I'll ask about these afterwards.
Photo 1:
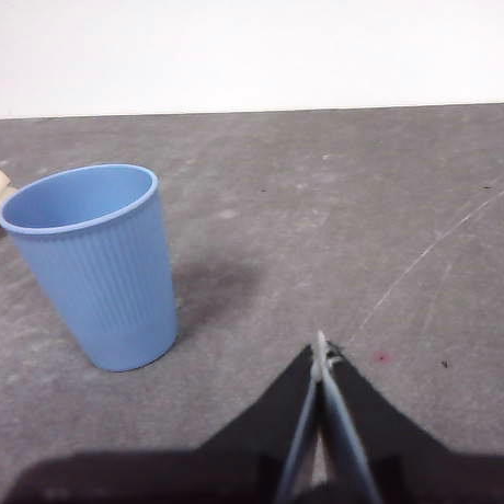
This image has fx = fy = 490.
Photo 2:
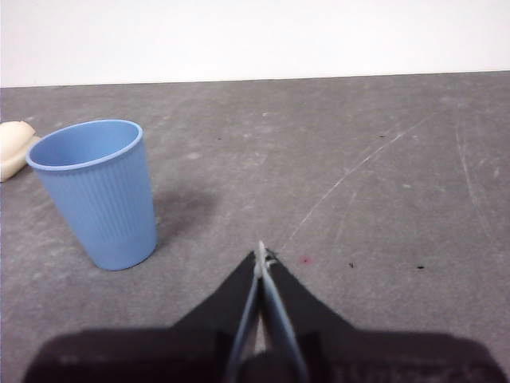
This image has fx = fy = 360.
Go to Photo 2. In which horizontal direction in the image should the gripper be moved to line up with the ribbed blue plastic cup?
left
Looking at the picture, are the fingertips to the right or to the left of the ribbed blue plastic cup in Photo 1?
right
